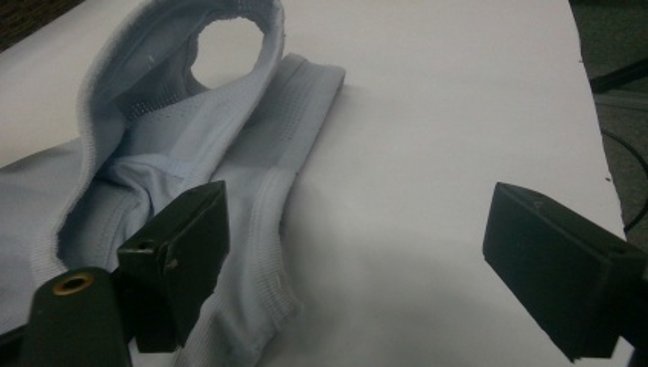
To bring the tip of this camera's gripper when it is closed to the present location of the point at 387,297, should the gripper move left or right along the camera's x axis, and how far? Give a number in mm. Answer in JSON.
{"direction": "right", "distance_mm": 23}

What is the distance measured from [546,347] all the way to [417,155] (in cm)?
12.4

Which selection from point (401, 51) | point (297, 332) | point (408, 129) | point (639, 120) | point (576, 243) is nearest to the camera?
point (576, 243)

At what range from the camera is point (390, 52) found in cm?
29.6

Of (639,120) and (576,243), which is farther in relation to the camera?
(639,120)

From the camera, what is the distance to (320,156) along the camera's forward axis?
0.227 m

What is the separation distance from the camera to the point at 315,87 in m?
0.246

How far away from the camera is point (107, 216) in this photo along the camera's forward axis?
18.1 cm

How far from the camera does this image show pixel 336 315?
164mm

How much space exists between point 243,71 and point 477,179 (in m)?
0.215

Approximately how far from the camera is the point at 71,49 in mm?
348

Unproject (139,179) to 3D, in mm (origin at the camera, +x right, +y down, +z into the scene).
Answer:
(-104, -2, 187)

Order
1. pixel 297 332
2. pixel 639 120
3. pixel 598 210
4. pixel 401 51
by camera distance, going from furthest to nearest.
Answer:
pixel 639 120, pixel 401 51, pixel 598 210, pixel 297 332

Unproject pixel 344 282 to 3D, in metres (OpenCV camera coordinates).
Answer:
(0.011, 0.052, 0.173)

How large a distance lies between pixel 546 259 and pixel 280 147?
0.171m

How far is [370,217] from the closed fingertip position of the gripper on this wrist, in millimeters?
86

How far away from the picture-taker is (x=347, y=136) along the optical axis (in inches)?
9.32

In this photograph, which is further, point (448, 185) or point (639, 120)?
point (639, 120)

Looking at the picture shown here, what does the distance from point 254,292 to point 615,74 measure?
4.556 ft

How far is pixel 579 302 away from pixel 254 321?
4.68 inches

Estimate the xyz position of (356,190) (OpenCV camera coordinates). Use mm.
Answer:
(21, 5, 208)

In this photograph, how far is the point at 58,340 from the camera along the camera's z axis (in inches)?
1.83

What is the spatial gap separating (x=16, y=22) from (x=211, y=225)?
1.504 feet

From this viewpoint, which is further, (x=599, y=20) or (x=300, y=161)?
(x=599, y=20)

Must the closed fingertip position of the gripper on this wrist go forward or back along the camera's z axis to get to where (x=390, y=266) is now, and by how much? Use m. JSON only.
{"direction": "forward", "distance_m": 0.064}

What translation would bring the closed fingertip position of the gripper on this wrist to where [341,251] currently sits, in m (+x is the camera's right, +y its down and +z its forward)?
(0.001, 0.031, 0.072)

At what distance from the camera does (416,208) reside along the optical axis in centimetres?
19.6
